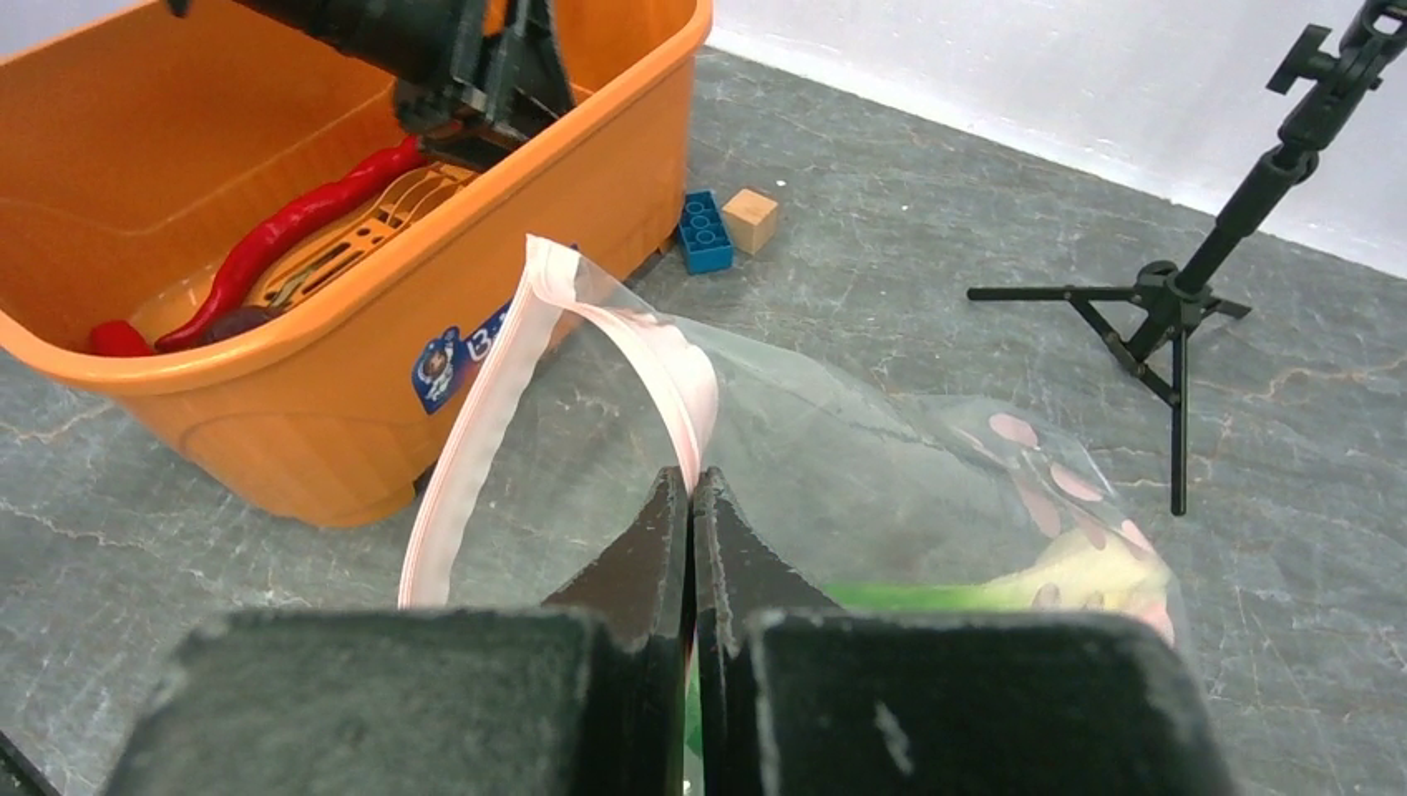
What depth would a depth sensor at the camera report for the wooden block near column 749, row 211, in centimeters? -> Looks like 50.0 cm.
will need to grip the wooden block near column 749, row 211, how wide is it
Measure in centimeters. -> Just about 4.1 cm.
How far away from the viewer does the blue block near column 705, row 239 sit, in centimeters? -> About 49.9 cm from the camera.
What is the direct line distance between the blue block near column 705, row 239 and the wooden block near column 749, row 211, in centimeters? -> About 3.6 cm apart.
